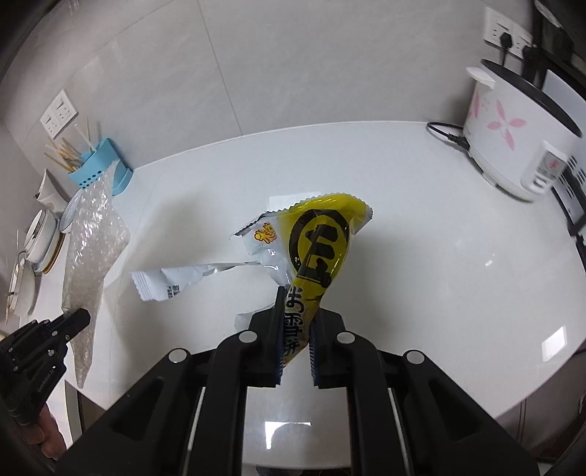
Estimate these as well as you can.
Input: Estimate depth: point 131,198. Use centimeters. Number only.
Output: 40.4
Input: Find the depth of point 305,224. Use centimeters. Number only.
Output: 9.6
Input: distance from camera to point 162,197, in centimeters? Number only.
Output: 37.7
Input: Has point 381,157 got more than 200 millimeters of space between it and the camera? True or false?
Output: true
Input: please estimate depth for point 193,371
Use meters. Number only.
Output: 0.060
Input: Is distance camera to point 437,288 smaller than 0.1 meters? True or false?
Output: false
